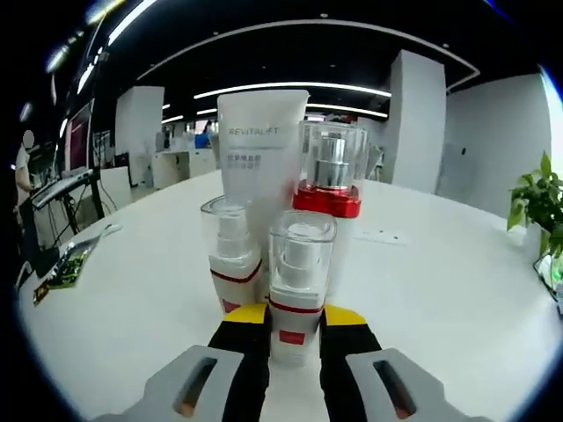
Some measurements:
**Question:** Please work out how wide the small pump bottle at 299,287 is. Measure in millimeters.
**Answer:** 28 mm

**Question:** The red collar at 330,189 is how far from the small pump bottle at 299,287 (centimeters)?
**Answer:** 5.3 cm

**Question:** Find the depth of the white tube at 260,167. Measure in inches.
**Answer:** 4.1 in

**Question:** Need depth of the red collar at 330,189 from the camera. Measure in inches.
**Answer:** 3.9 in

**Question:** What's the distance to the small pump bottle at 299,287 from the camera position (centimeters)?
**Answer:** 8.3 cm

